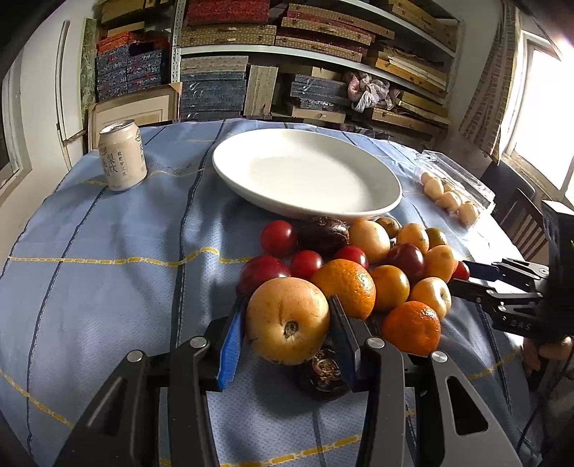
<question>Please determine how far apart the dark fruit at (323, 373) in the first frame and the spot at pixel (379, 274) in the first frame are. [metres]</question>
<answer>About 0.086 m</answer>
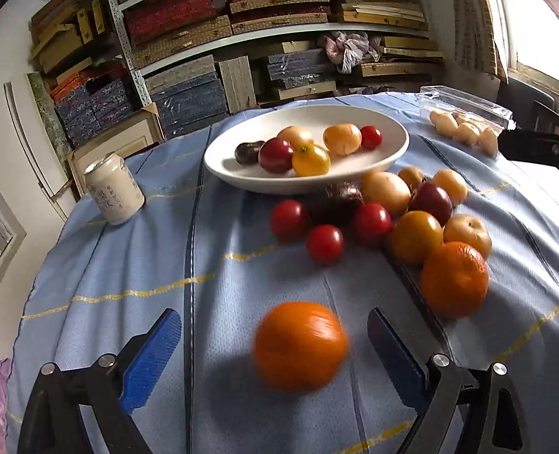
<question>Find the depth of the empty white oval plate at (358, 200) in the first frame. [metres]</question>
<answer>About 0.274 m</answer>
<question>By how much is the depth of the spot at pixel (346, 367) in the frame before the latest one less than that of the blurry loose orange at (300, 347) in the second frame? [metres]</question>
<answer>0.020 m</answer>
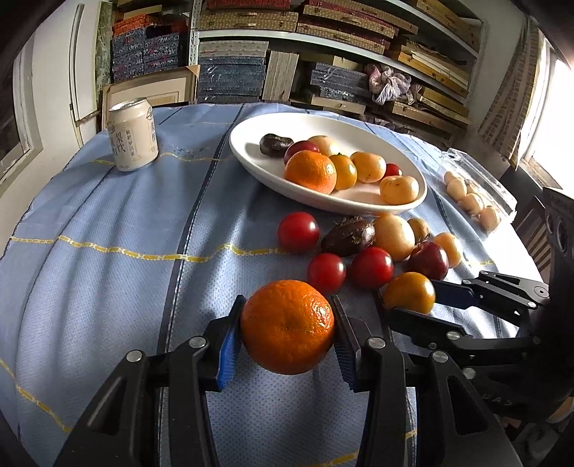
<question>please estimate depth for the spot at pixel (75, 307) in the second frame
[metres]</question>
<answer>About 0.180 m</answer>
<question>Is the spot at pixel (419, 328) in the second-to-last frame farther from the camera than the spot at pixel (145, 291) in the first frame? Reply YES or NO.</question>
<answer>NO</answer>
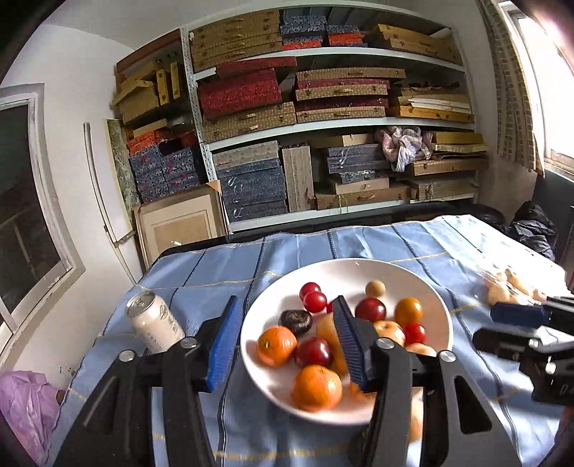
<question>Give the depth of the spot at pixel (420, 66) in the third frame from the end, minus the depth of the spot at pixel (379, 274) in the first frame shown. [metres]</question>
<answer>0.939 m</answer>
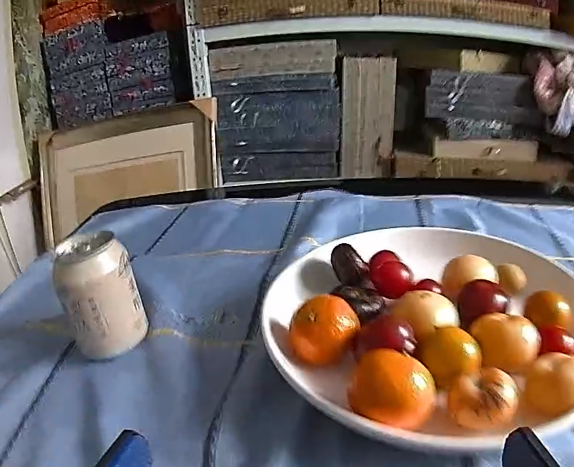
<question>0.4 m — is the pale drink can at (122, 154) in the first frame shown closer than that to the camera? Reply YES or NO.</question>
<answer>YES</answer>
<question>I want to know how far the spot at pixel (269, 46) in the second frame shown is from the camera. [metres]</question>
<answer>About 1.102 m</answer>
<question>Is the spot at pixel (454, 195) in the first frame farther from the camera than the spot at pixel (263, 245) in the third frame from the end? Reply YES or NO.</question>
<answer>YES</answer>
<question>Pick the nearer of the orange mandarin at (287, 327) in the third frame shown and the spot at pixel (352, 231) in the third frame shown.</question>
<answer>The orange mandarin at (287, 327) in the third frame shown</answer>
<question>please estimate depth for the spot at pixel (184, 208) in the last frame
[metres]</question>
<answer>About 0.643 m</answer>
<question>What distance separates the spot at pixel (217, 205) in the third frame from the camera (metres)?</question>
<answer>About 0.199 m</answer>
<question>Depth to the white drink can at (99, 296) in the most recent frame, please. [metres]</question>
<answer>About 0.304 m</answer>
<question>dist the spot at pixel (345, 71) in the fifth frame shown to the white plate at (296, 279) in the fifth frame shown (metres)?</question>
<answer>About 1.113 m</answer>
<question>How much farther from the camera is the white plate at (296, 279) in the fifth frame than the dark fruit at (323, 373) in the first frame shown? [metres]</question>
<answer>0.244 m</answer>
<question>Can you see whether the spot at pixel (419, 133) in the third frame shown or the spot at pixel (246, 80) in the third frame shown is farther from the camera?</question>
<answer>The spot at pixel (419, 133) in the third frame shown</answer>
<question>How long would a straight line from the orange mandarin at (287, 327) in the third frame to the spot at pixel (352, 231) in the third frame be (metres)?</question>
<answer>About 0.094 m</answer>
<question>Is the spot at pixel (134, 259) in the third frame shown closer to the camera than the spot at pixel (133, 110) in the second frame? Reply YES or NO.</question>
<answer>YES</answer>
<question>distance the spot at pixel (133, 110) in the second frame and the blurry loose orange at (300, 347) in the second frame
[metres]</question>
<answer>About 1.522 m</answer>
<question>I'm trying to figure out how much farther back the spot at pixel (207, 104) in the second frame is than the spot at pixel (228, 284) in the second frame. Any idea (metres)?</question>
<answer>About 1.021 m</answer>
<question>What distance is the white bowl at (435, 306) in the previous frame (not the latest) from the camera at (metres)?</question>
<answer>About 0.232 m</answer>
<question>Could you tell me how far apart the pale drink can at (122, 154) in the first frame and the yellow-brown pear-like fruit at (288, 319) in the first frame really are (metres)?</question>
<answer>About 0.277 m</answer>
